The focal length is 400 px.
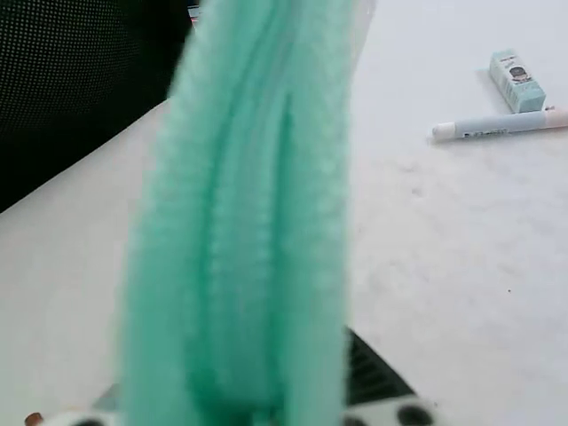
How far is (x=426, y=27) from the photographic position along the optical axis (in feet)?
1.242

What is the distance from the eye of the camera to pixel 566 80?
299 mm

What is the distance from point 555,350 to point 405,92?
0.219 metres

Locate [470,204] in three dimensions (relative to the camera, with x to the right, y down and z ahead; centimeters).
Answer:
(12.0, -0.6, 26.0)

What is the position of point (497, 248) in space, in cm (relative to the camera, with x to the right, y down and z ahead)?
(12.6, 2.0, 23.9)

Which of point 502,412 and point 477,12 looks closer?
point 502,412

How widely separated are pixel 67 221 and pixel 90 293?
0.087 meters

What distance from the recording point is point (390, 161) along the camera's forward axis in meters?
0.298

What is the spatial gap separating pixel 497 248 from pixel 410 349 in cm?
8.1

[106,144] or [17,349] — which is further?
[106,144]

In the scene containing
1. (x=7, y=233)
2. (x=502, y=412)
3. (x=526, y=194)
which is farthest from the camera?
(x=7, y=233)

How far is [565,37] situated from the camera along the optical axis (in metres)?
0.326

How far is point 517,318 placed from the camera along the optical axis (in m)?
0.214

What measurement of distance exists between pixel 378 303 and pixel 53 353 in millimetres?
223

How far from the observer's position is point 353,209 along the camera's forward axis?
281 mm

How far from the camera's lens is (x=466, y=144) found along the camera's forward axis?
288 mm

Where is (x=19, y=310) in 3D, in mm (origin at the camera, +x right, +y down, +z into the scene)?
(-204, 74, 309)

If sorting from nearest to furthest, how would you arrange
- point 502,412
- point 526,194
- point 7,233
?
point 502,412 < point 526,194 < point 7,233

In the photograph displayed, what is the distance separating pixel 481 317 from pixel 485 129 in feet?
0.453

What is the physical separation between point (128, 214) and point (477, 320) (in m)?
0.271

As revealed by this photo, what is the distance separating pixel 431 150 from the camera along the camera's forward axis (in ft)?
0.962

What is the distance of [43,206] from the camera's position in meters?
0.374

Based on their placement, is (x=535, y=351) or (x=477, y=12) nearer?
(x=535, y=351)
